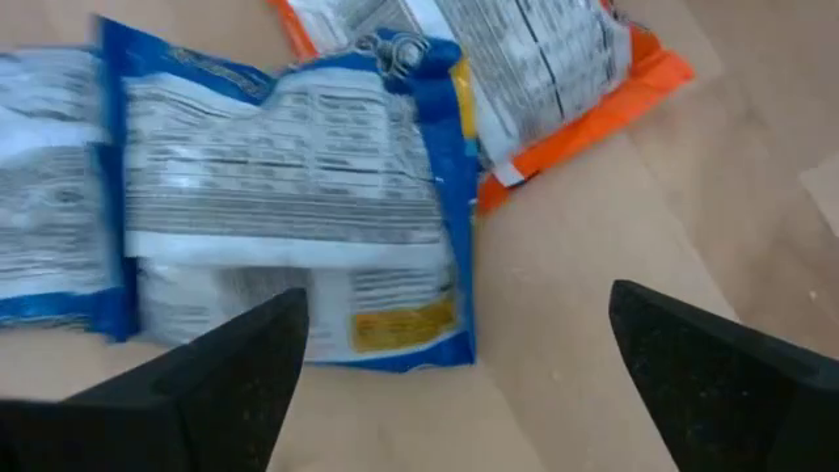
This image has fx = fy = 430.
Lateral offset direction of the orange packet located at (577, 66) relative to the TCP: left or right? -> right
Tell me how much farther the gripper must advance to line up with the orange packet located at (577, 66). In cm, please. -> 7.5 cm
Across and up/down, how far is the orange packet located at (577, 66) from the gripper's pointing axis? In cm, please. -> 4.9 cm right and 6.0 cm up
